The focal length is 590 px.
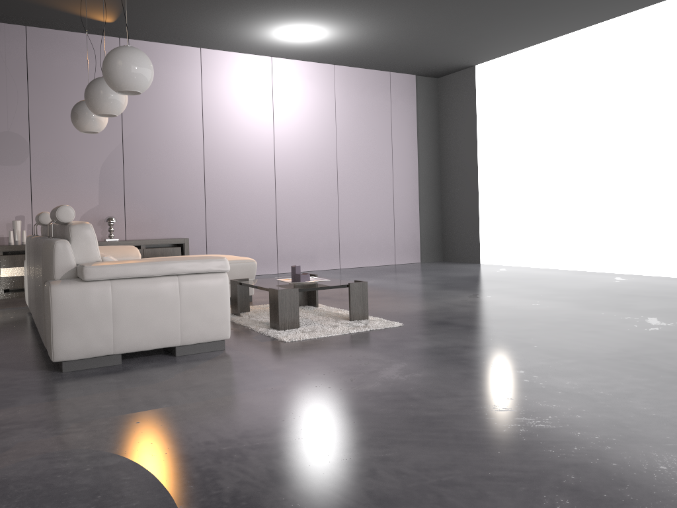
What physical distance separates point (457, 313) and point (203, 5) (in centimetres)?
412

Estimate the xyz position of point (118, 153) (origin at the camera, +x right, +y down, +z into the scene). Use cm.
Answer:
(-265, -87, 707)

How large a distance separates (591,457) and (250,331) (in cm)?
253

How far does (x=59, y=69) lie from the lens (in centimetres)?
675

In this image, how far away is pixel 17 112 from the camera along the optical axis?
21.4ft

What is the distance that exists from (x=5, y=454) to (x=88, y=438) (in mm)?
248

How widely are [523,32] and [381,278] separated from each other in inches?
140

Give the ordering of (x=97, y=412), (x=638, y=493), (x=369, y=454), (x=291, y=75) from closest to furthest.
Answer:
(x=638, y=493) → (x=369, y=454) → (x=97, y=412) → (x=291, y=75)

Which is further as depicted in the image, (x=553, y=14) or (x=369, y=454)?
(x=553, y=14)

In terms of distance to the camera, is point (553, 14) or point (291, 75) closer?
point (553, 14)

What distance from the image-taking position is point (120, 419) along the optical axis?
2.21 m

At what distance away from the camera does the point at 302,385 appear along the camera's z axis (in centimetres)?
259

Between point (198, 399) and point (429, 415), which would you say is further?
point (198, 399)

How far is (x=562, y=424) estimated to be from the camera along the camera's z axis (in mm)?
2020

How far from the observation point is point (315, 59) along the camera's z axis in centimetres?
830

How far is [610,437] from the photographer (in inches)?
74.6

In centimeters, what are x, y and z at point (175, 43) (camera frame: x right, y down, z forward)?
(-205, -228, 736)

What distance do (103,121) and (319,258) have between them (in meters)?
4.02

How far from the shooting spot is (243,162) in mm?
7869

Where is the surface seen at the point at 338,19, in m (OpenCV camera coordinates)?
(0.00, -2.33, 6.65)

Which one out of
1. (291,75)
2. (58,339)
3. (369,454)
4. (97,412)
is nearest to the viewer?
(369,454)

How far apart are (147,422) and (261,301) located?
316cm

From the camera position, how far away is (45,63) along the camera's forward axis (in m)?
6.67
